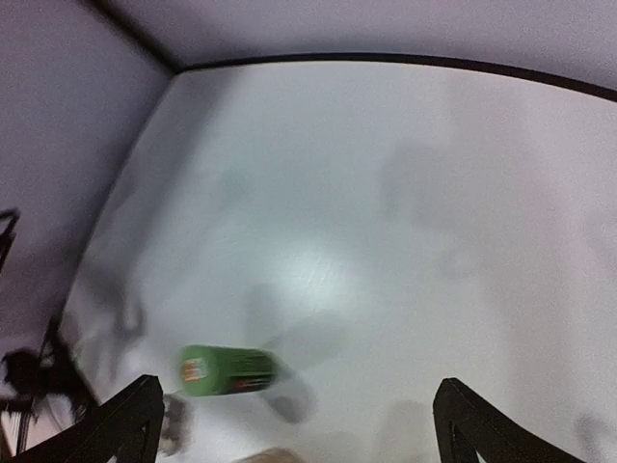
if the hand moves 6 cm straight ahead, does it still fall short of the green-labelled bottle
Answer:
yes
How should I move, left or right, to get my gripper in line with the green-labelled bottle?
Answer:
left
